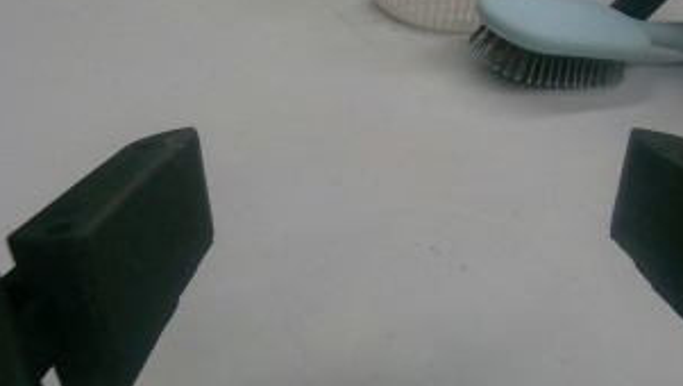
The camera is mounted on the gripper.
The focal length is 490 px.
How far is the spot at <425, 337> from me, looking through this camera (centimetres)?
Around 16.7 cm.
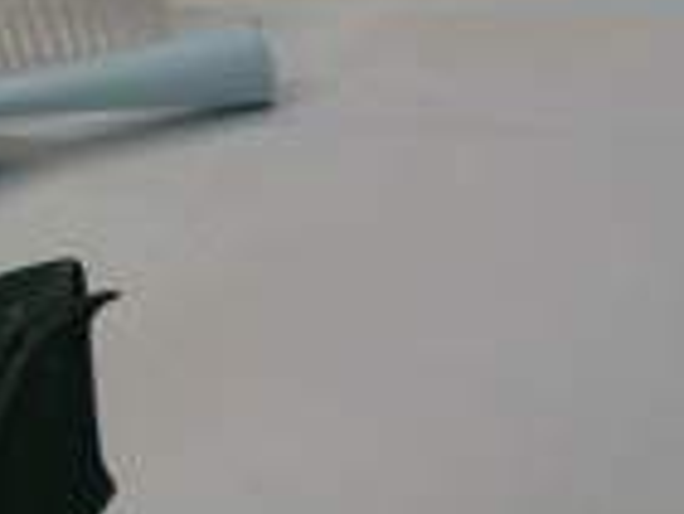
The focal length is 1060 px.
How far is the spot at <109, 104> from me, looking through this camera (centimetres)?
Around 38.4 cm.
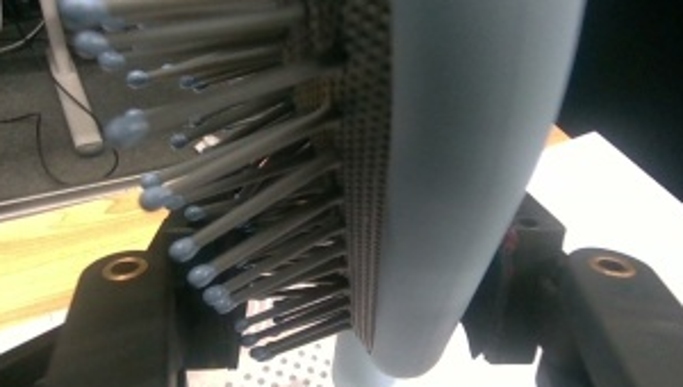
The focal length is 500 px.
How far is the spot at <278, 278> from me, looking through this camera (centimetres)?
Around 8.6 cm.
